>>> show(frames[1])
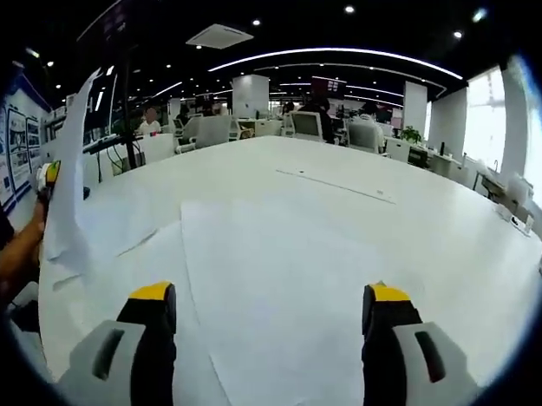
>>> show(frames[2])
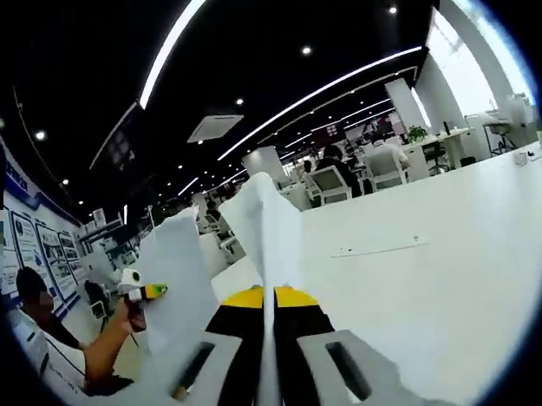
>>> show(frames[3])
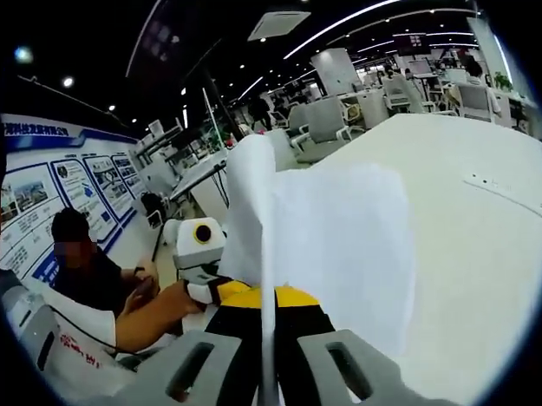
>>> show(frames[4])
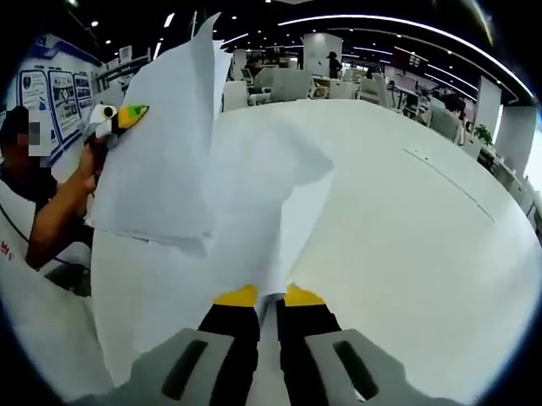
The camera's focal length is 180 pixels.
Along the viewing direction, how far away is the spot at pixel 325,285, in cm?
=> roughly 12.3 centimetres
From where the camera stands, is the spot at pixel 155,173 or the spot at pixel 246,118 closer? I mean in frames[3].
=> the spot at pixel 155,173
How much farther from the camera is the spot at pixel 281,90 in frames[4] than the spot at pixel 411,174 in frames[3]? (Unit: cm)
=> 150.5 centimetres
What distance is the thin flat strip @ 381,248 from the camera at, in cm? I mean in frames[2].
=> roughly 40.4 centimetres
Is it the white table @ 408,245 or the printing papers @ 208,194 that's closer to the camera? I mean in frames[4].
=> the white table
